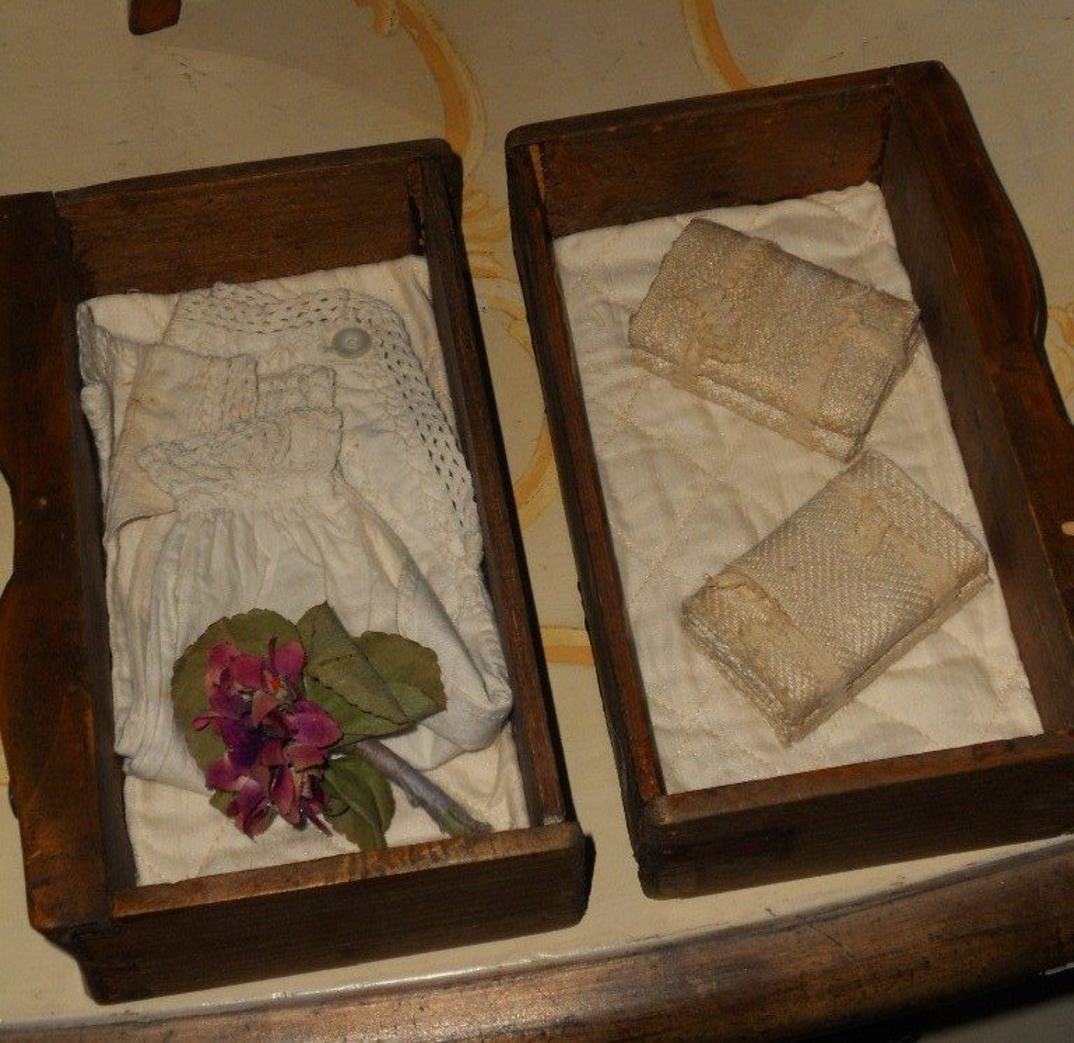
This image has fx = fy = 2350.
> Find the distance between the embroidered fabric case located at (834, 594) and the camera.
The embroidered fabric case located at (834, 594) sits 81.3 cm from the camera.
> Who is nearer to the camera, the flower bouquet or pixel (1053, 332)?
Looking at the flower bouquet and pixel (1053, 332), the camera sits closer to the flower bouquet.
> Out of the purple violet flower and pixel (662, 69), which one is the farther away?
As for the purple violet flower and pixel (662, 69), the farther away is pixel (662, 69).
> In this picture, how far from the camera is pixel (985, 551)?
In this image, the depth of pixel (985, 551) is roughly 82.4 cm.
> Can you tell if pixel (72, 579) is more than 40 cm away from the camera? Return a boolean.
True
